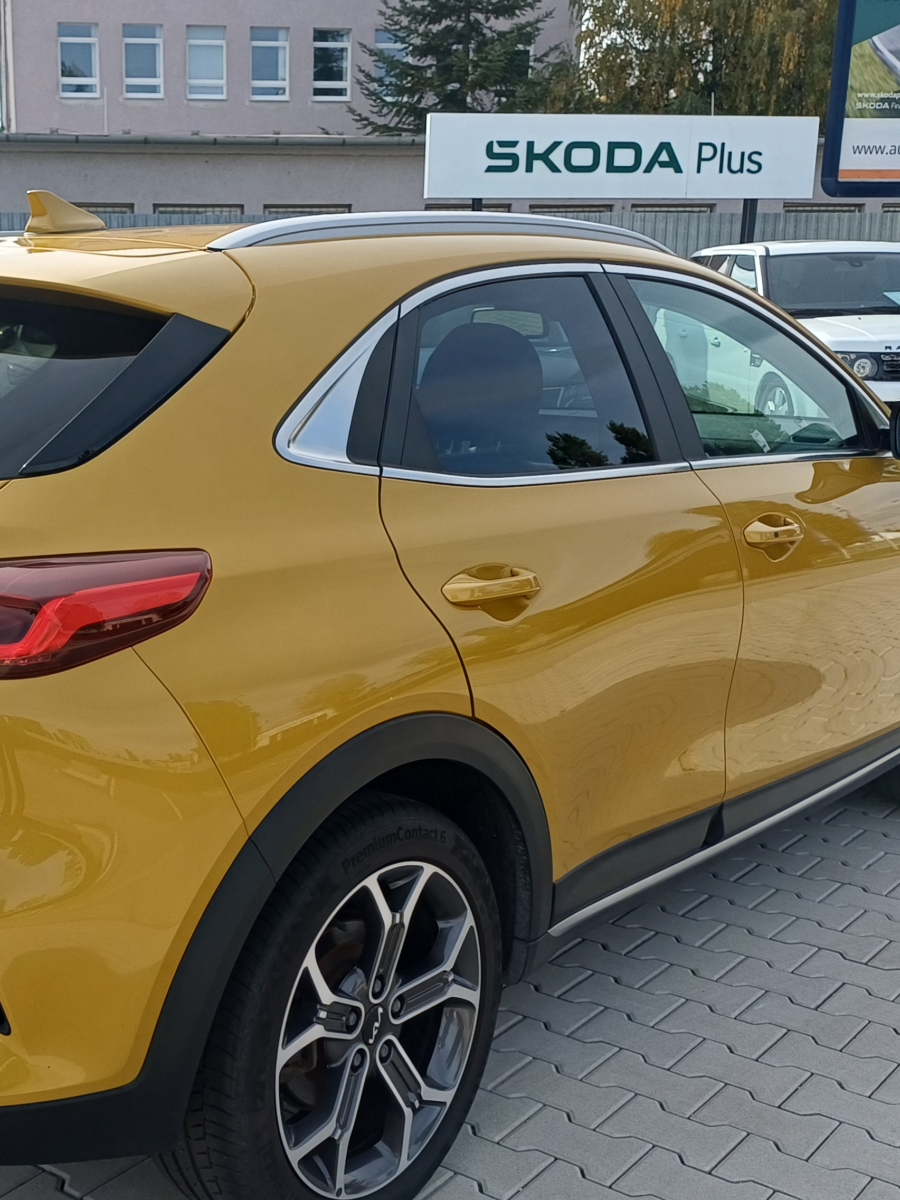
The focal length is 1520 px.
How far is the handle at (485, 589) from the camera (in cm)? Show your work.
Endpoints: (441, 592), (538, 578)
Actual size ≈ 13.8 cm
Size in pixels = √((538 − 441)² + (592 − 578)²) = 98 px
Depth = focal length × actual size ÷ size in pixels = 1520 × 13.8 ÷ 98 = 214.0 cm
